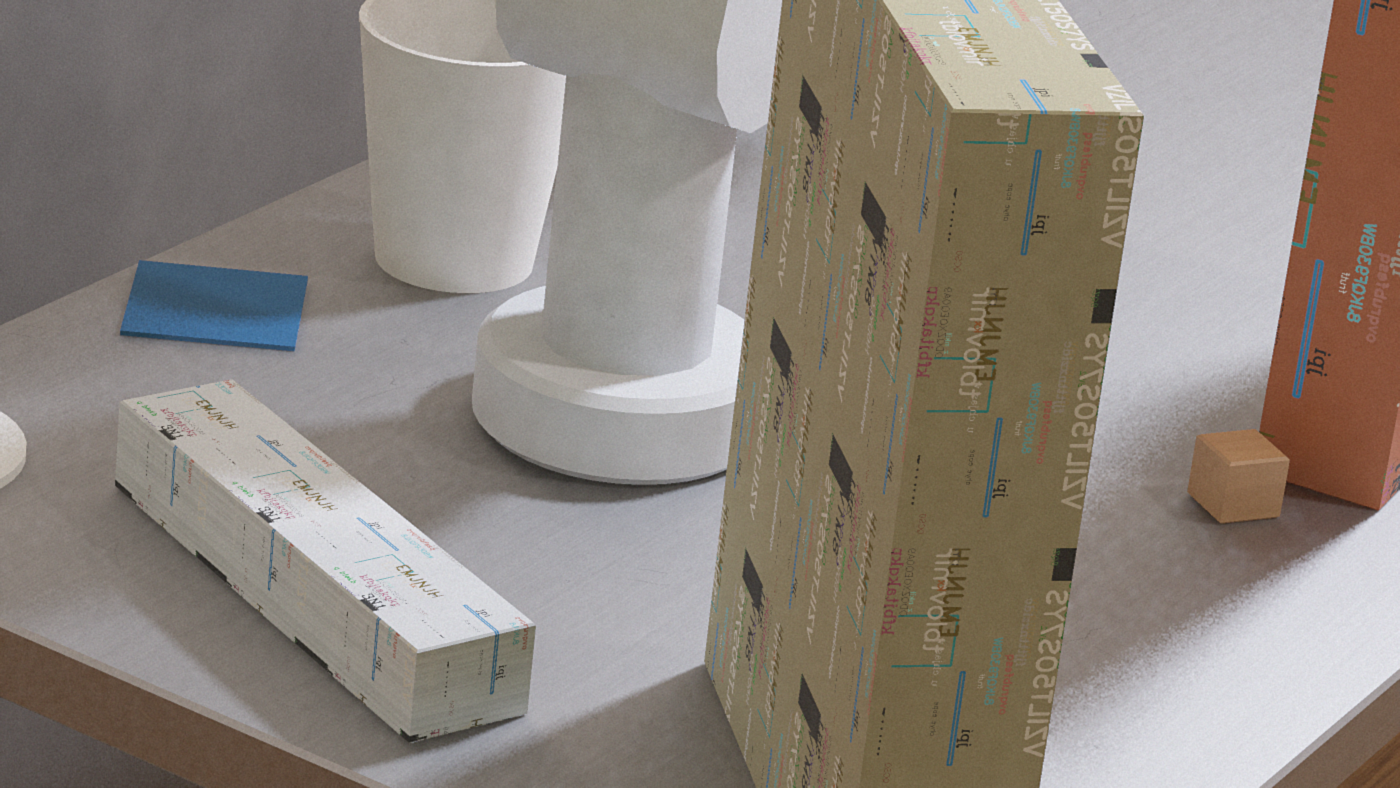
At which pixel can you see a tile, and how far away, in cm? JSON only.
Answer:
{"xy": [215, 305], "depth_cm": 178.2}

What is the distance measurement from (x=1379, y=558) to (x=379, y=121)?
425 millimetres

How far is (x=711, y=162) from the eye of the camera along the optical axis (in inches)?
65.35

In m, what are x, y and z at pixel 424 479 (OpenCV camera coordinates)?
(-0.100, 0.031, 1.670)

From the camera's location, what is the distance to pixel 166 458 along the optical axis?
5.256 ft

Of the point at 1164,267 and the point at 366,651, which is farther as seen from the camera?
the point at 1164,267

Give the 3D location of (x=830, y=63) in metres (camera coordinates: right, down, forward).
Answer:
(0.040, -0.101, 1.404)

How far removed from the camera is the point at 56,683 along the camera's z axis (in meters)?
1.536

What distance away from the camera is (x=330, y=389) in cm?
173.0

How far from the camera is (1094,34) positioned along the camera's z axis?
85.07 inches

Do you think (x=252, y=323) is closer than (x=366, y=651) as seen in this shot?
No

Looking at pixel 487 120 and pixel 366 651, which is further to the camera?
pixel 487 120

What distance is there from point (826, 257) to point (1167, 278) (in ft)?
1.718

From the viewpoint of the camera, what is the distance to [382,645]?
59.01 inches

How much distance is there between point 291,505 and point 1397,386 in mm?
424

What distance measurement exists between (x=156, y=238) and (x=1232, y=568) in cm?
87.8

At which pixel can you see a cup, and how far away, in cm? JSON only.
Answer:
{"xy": [455, 145], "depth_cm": 178.4}

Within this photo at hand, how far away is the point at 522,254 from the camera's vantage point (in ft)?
5.993

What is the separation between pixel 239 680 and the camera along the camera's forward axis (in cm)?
152.3
